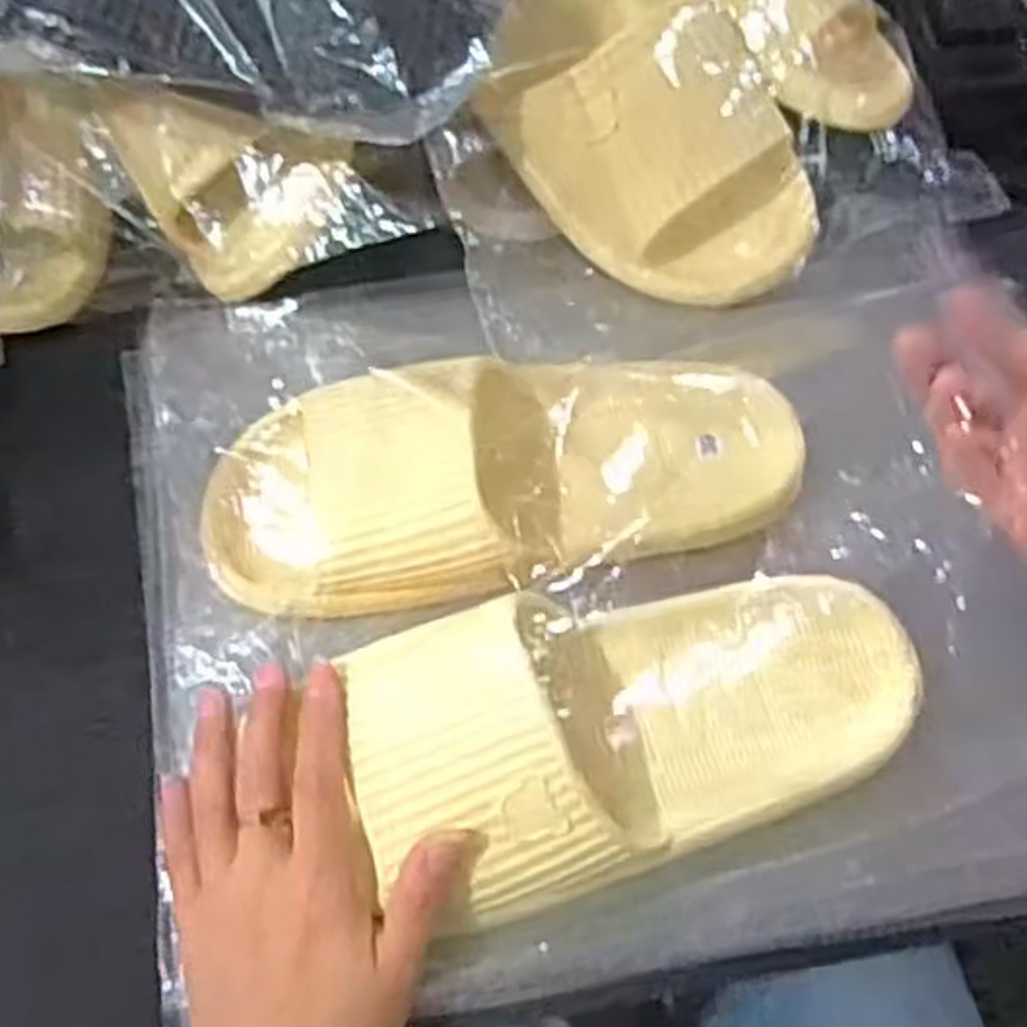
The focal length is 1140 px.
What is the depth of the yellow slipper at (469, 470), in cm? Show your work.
Opposite edges: (199, 529), (800, 419)
Physical span parallel to the image plane ≈ 24.0 cm
Apparent span = √((800 - 199)² + (529 - 419)²) = 611 px
Depth = focal length · physical span / apparent span = 1140 · 24.0 / 611 = 44.8 cm
